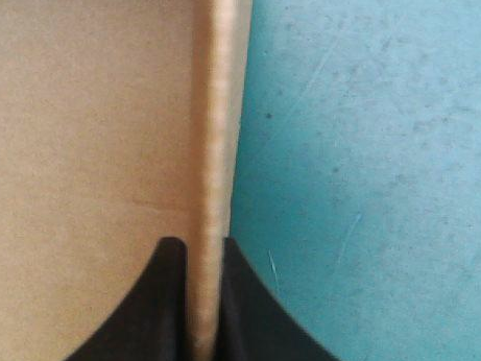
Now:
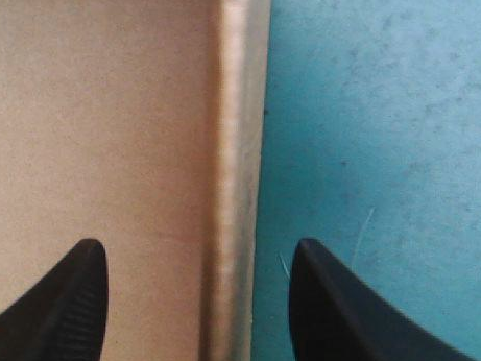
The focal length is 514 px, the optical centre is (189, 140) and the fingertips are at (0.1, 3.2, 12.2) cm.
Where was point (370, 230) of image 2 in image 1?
[355, 235]
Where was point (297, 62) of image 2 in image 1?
[303, 72]
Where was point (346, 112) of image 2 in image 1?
[343, 122]
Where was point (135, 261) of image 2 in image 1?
[111, 228]
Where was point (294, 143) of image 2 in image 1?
[292, 145]
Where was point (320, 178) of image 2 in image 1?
[313, 182]
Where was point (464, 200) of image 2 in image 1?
[443, 214]
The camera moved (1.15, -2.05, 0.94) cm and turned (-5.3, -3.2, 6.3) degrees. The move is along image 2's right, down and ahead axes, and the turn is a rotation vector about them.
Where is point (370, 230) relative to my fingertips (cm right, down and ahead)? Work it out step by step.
Same point in image 1: (355, 235)
Lens distortion: small
With the camera's turn undone = (355, 235) rotated by (5.3, 3.2, -6.3) degrees = (392, 168)
Disparity in y = 168 - 230 = -62 px
Pixels from centre = 168 - 140 = 28 px
Depth = (focal length * move down - pixels from centre * move ahead) / disparity = (514 * (-2.05) - 28 * 0.94) / (-62) = (-1053.7 - 26.32) / (-62) = -1080.02 / (-62) = 17.4 cm
Right of the camera = (x - centre x) * depth / focal length = (370 - 189) * 17.4 / 514 = 6.1 cm
Down from the camera = (y - centre y) * depth / focal length = (230 - 140) * 17.4 / 514 = 3.0 cm
From the fingertips = (right, down, depth) - fingertips = (6.1, 3.0, 17.4) - (0.1, 3.2, 12.2) = (6.0, -0.2, 5.2) cm
Between the fingers? no
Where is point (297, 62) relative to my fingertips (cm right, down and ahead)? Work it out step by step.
Same point in image 1: (303, 72)
Lens distortion: small
With the camera's turn undone = (303, 72) rotated by (5.3, 3.2, -6.3) degrees = (325, 7)
Disparity in y = 7 - 62 = -55 px
Pixels from centre = 7 - 140 = -133 px
Depth = (focal length * move down - pixels from centre * move ahead) / disparity = (514 * (-2.05) - (-133) * 0.94) / (-55) = (-1053.7 - (-125.02)) / (-55) = -928.68 / (-55) = 16.9 cm
Right of the camera = (x - centre x) * depth / focal length = (297 - 189) * 16.9 / 514 = 3.6 cm
Down from the camera = (y - centre y) * depth / focal length = (62 - 140) * 16.9 / 514 = -2.6 cm
From the fingertips = (right, down, depth) - fingertips = (3.6, -2.6, 16.9) - (0.1, 3.2, 12.2) = (3.5, -5.8, 4.7) cm
Between the fingers? no
